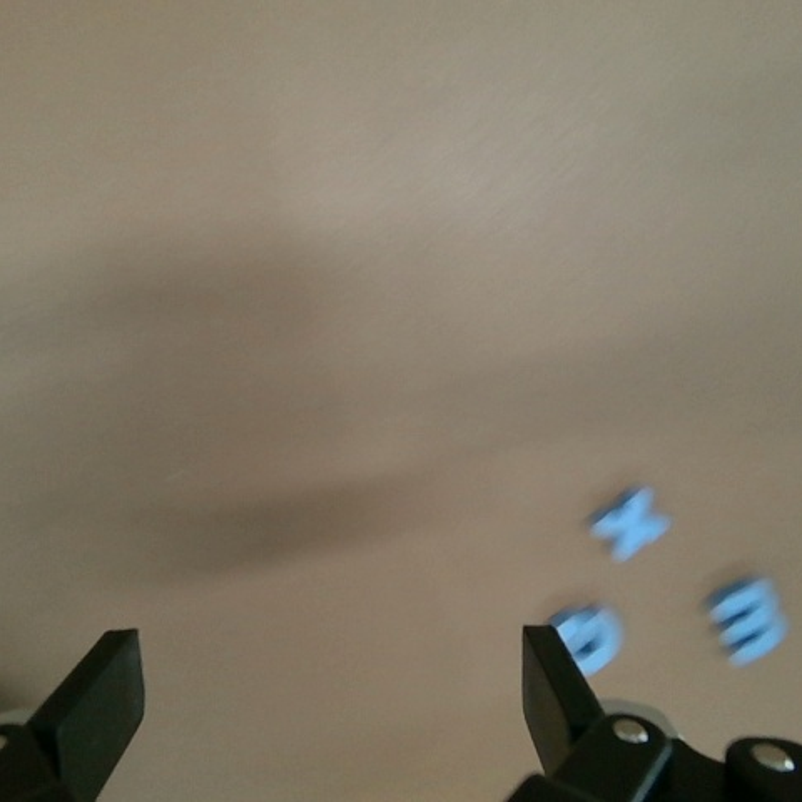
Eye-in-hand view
Operator: How far across, left or right, is the small blue foam cross-shaped letter at [629, 522] from the jaws? No need to be exact.
Robot: Right by 124 millimeters.
Operator: How far forward along the gripper's pointing direction does the small blue foam cross-shaped letter at [629, 522] sit relative to the gripper's fingertips? No need to be exact.
Robot: 120 millimeters.
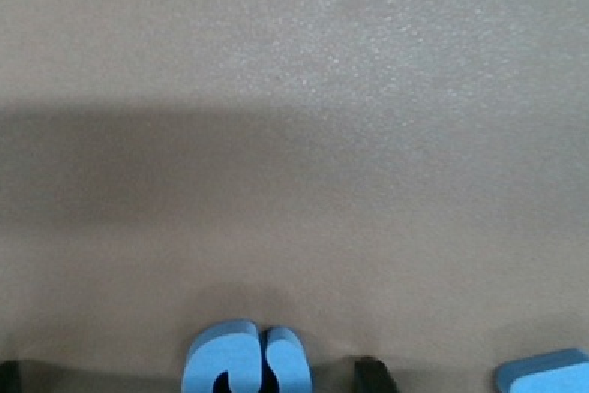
Operator: How far across, left or right, is the blue foam letter at [246, 380] from the jaws? No need to be exact.
Robot: Right by 16 millimeters.
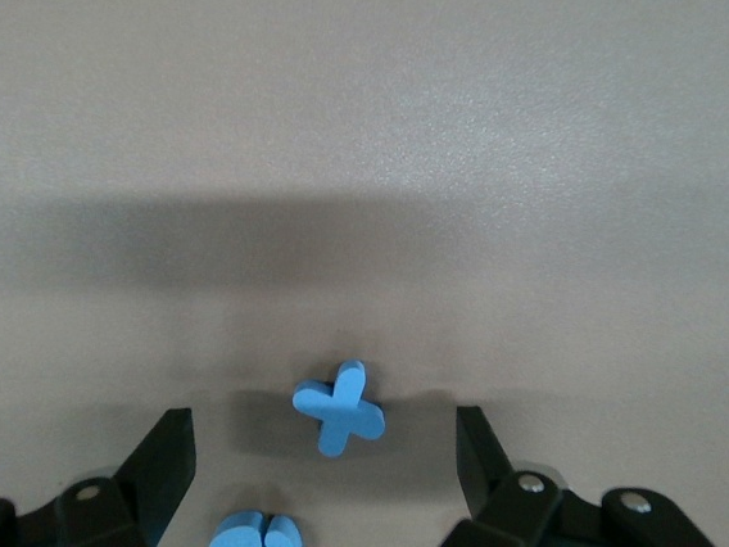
Operator: How far across, left or right, is the small blue foam cross-shaped letter at [344, 415] from the jaws? No need to be exact.
Robot: Right by 7 millimeters.
